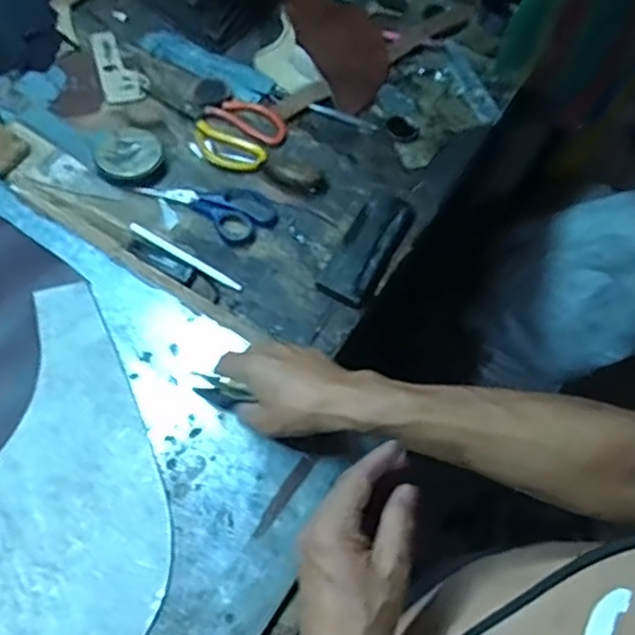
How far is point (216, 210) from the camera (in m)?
0.754
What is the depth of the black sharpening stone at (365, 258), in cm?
74.1
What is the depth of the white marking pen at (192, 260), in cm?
72.3
